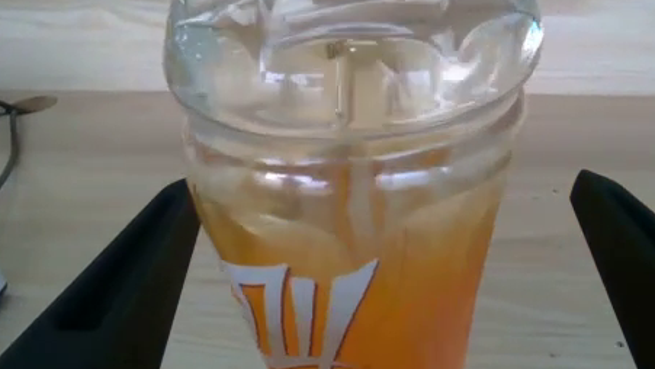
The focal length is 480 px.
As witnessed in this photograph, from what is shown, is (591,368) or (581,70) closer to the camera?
(591,368)

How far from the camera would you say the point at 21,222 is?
35.4cm

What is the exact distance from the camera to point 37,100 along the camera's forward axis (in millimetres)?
543

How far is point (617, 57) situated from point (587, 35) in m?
0.035

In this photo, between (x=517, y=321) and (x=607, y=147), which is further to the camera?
(x=607, y=147)

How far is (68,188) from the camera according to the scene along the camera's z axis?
0.388m

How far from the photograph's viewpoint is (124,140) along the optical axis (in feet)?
1.462

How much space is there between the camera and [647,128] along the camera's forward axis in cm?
37.5

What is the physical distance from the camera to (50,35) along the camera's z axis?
527mm

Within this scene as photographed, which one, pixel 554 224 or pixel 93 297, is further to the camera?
pixel 554 224

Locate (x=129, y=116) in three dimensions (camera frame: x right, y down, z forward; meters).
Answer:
(-0.192, -0.065, 0.487)

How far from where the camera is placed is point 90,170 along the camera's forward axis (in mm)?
406

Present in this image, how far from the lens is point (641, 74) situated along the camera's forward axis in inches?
16.28

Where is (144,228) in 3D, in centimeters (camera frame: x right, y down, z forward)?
(-3.8, 0.9, 10.2)

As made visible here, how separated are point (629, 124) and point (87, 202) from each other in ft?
1.415

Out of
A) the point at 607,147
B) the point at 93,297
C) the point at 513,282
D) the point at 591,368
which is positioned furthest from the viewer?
the point at 607,147

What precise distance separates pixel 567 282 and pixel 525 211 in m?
0.063

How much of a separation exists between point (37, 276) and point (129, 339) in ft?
0.872

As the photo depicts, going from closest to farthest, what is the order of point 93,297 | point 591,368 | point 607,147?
point 93,297 < point 591,368 < point 607,147

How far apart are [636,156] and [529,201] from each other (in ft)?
0.349

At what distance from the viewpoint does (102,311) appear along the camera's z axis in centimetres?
8.6

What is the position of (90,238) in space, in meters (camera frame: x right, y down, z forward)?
(-0.157, 0.037, 0.329)

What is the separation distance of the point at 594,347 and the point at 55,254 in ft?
1.053
